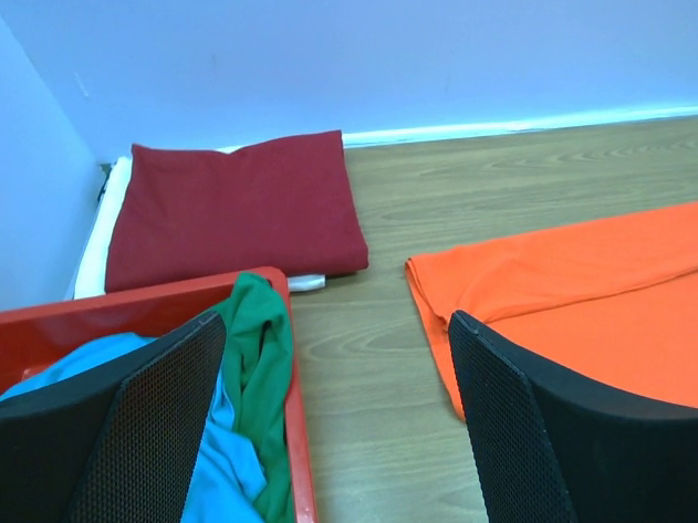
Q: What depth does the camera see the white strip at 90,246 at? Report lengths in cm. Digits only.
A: 48.3
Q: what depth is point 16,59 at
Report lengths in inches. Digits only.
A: 19.7
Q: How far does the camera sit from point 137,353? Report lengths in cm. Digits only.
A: 10.5
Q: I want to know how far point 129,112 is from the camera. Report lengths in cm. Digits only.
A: 58.7
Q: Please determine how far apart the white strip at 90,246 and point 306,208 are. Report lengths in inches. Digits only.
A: 9.7
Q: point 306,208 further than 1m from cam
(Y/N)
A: N
